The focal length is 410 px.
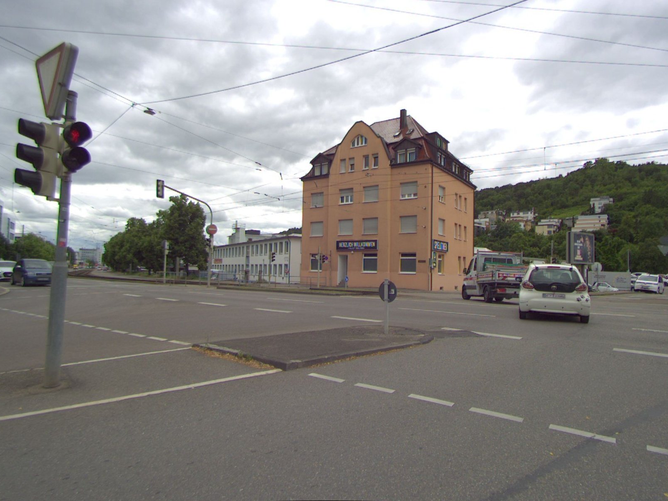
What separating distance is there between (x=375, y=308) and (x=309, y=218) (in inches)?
1370

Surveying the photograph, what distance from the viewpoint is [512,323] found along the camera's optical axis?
31.2ft

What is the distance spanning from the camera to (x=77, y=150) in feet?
15.7

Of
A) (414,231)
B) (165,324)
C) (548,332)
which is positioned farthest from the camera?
(414,231)

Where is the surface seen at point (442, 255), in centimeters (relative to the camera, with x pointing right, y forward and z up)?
(1114, 4220, -47)

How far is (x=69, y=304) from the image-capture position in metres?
13.2

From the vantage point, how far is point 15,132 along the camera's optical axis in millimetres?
4678

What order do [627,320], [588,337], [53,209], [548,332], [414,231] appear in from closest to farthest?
1. [53,209]
2. [588,337]
3. [548,332]
4. [627,320]
5. [414,231]

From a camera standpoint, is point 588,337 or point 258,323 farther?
point 258,323

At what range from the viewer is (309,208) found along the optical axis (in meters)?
46.6

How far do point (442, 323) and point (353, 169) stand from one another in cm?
3527

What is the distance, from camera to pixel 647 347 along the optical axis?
7.03 meters

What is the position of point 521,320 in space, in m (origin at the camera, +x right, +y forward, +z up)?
(4.55, 10.05, -1.64)

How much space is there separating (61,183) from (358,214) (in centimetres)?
3816

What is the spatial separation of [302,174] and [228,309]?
36696mm

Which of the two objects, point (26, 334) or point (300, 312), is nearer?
point (26, 334)

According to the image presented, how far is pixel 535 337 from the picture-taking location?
7.91 meters

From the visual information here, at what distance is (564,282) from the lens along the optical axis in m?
10.1

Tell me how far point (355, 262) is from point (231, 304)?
97.7 ft

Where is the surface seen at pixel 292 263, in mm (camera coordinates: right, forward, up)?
(-6141, 60694, -1861)

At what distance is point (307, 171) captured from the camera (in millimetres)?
47108

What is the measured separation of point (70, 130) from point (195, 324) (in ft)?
16.8

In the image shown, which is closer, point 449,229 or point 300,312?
point 300,312
